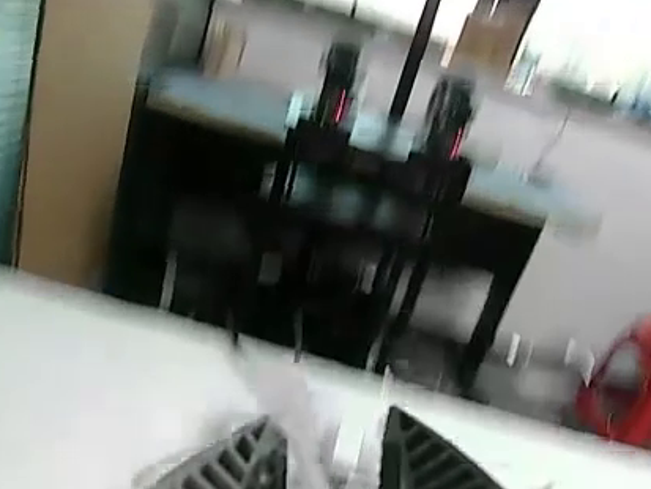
Question: Between the surface at (289, 396) and the surface at (519, 308), what's closest to the camera?
Answer: The surface at (289, 396)

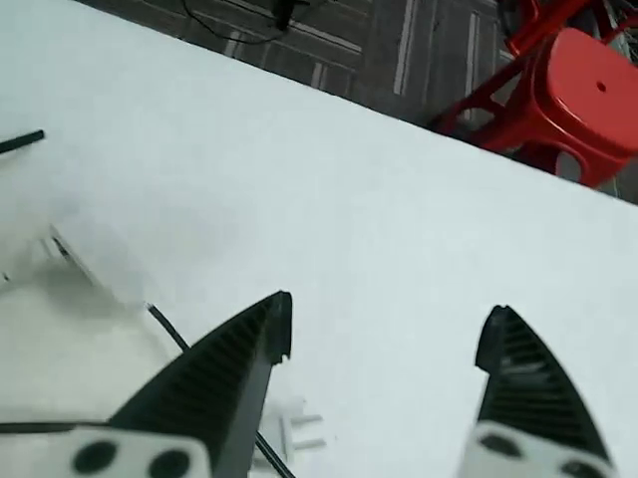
Question: Between the surface at (308, 235) and the surface at (424, 89), what's closest to the camera?
Answer: The surface at (308, 235)

